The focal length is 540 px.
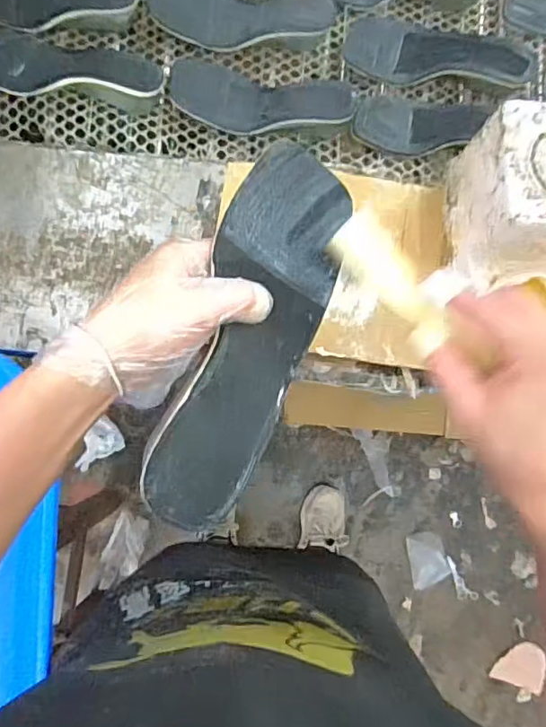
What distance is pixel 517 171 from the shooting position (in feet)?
1.505

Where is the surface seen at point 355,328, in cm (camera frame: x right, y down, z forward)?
(8.2, -3.4, 54.8)

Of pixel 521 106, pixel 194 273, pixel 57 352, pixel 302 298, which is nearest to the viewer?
pixel 57 352

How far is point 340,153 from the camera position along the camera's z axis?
65.0cm

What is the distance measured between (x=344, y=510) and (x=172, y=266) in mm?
1114

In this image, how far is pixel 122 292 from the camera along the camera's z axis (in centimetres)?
27.2

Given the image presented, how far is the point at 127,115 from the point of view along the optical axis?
24.85 inches

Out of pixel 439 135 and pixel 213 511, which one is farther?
pixel 439 135

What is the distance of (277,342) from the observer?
31.8 cm

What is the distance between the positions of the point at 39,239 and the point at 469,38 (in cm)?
58.1

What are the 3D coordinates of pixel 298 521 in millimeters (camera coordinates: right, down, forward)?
(59, 374, 1279)

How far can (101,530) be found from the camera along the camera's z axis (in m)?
1.231

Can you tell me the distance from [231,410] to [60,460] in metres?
0.092

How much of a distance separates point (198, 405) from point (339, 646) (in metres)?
0.162

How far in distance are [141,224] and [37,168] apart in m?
0.136

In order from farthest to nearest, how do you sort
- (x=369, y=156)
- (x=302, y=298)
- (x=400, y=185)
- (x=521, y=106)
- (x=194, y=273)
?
(x=369, y=156) → (x=400, y=185) → (x=521, y=106) → (x=302, y=298) → (x=194, y=273)

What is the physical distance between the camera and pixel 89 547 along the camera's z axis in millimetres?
1213

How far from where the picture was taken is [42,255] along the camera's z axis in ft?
1.995

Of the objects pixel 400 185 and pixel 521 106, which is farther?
pixel 400 185

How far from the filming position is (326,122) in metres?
0.636

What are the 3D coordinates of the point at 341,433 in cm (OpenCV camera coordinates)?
(16.8, 17.5, 133.5)

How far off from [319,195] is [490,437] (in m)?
0.169

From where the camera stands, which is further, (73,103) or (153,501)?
(73,103)
